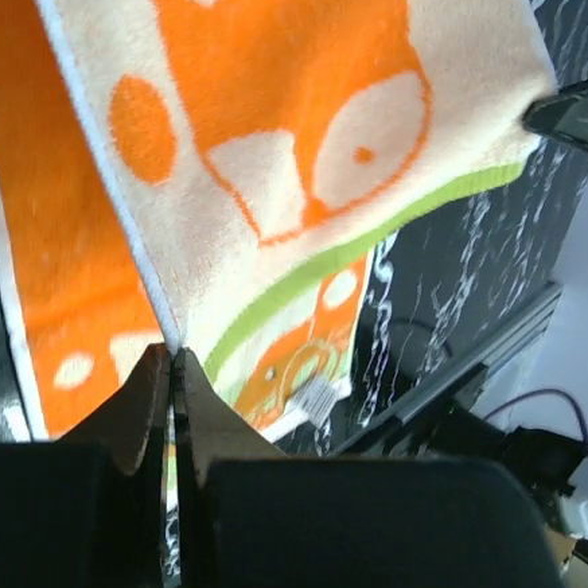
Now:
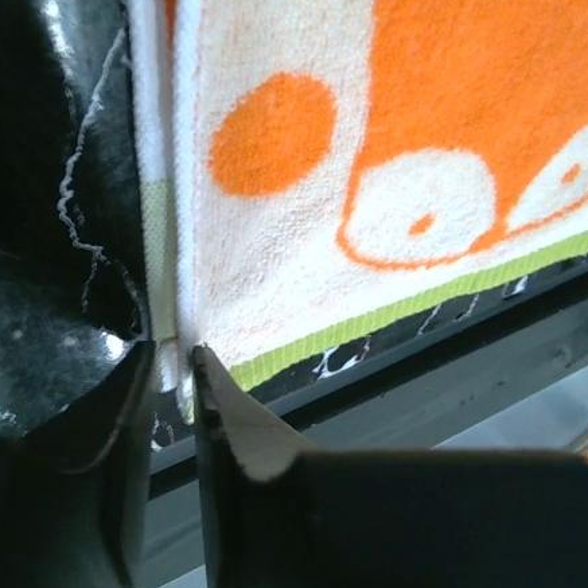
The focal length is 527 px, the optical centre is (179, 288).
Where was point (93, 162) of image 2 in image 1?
moved
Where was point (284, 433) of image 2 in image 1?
on the gripper
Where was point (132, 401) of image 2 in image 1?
on the gripper
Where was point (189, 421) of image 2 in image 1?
on the gripper
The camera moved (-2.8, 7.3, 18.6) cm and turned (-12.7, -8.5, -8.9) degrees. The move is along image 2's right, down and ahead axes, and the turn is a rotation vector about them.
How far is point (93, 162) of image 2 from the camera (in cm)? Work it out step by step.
Match in image 1: it moved, so can't triangulate
Depth by eye ≈ 10.8 cm
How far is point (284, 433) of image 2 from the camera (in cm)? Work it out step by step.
Match in image 1: it moves with the camera, so can't triangulate
Depth by eye ≈ 8.2 cm
